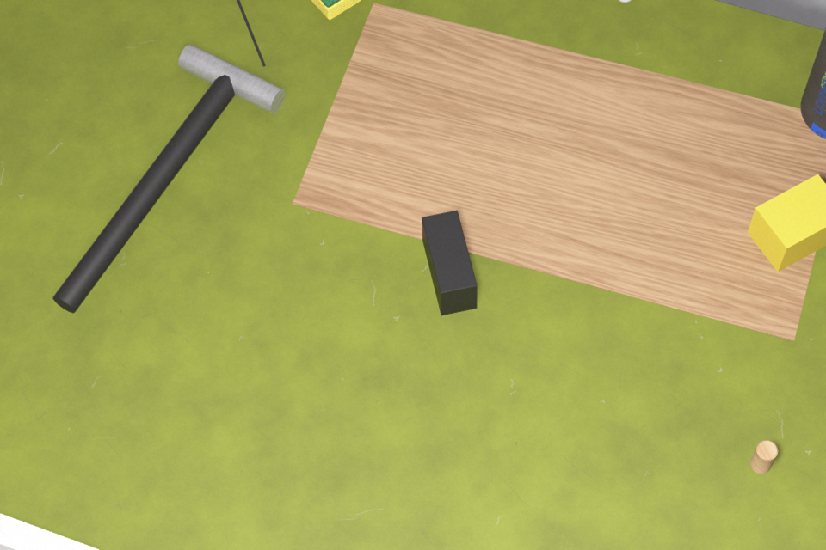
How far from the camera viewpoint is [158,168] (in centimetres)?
156.7

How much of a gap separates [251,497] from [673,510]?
1.220 ft

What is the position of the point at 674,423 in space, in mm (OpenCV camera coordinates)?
(235, 133, 1461)

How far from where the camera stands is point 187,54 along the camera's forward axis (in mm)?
1624

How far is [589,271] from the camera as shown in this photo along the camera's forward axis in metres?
1.531

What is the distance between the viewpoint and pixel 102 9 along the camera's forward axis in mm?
1684

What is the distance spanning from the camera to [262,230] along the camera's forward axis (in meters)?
1.562

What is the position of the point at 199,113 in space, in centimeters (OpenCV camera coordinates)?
(-21.0, -15.9, 159.4)

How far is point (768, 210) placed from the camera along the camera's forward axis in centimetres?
150.0

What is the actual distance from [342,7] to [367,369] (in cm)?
40.1

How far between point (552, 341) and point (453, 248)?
0.413 feet

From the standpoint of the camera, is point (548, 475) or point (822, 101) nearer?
point (548, 475)

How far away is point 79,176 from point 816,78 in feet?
2.346

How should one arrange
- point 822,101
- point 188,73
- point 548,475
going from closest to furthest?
point 548,475 → point 822,101 → point 188,73

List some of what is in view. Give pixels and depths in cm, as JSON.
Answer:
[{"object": "block", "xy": [792, 223], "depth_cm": 149.3}, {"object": "cylinder", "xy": [763, 456], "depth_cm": 140.5}]

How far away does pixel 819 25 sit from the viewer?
2413 millimetres

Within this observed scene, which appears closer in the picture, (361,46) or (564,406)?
(564,406)

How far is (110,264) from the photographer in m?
1.541
